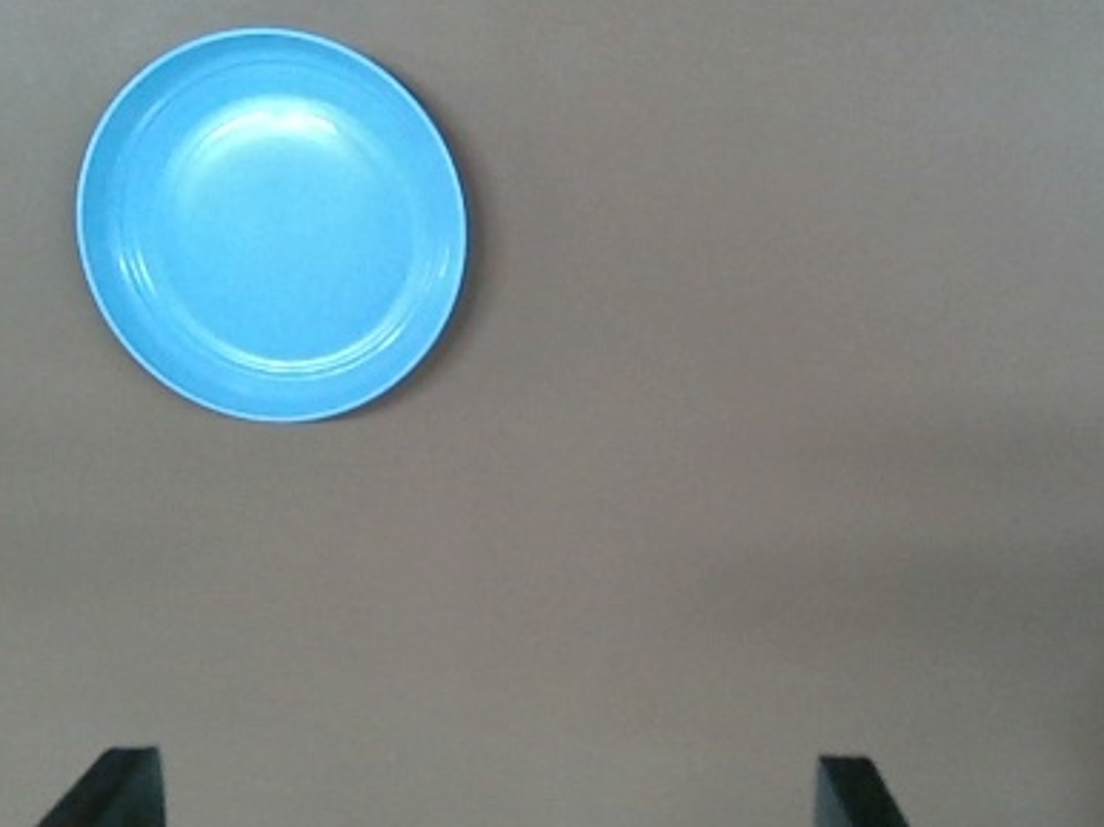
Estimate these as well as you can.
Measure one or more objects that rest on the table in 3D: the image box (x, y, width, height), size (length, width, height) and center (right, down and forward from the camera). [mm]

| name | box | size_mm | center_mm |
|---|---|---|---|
| blue plate | [77, 29, 389, 392] | [194, 193, 18] | [-143, -95, 574] |

